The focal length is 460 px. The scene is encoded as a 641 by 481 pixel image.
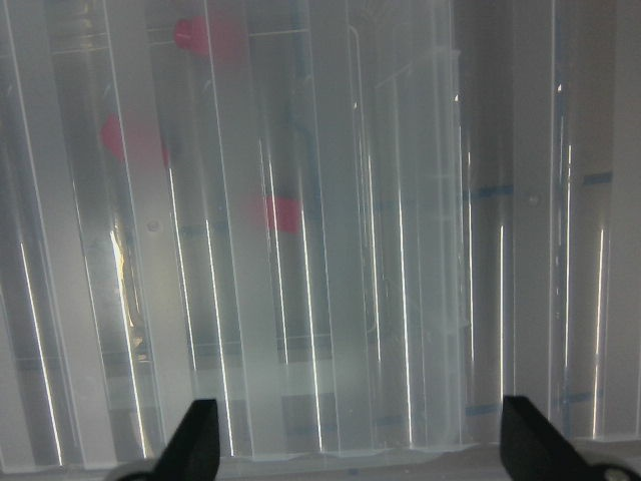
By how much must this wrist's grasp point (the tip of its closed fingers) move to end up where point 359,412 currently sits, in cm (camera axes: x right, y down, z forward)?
(1.1, 5.8, 15.3)

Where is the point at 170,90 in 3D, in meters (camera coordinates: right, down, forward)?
(-0.093, -0.088, 0.277)

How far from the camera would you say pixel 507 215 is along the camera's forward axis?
0.294 metres

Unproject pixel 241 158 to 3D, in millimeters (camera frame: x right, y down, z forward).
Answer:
(-52, -48, 284)

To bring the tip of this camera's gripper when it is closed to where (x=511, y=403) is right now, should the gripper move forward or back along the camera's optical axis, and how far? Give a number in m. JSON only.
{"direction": "back", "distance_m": 0.021}

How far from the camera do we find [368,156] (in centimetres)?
28.6

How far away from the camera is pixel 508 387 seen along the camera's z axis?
0.312m

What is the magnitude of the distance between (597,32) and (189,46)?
0.243 metres

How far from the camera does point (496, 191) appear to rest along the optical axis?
0.955ft

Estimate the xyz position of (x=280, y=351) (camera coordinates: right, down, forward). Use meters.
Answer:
(-0.030, 0.075, 0.305)

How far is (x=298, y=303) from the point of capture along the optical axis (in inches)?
11.82

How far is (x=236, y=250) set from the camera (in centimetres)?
29.3

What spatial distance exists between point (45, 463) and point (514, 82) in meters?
0.402

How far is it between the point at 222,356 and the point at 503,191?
209mm

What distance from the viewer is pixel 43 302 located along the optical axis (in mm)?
301

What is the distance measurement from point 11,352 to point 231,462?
0.165 m

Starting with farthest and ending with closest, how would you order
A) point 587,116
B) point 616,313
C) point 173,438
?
point 616,313 > point 587,116 > point 173,438

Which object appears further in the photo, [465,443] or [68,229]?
[465,443]

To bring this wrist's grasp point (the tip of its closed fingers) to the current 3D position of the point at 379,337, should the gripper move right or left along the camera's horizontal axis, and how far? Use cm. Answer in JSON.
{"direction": "right", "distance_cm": 2.4}

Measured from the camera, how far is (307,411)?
312 millimetres

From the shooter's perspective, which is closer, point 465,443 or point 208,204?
point 208,204

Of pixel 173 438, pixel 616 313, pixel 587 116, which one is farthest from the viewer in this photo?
pixel 616 313

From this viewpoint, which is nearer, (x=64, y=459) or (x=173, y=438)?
(x=173, y=438)

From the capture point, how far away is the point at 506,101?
0.282m

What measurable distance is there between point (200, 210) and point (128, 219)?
4.6cm

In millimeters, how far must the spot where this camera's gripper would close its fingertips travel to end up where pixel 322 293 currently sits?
143

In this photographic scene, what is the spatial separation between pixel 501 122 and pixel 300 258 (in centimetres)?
15.0
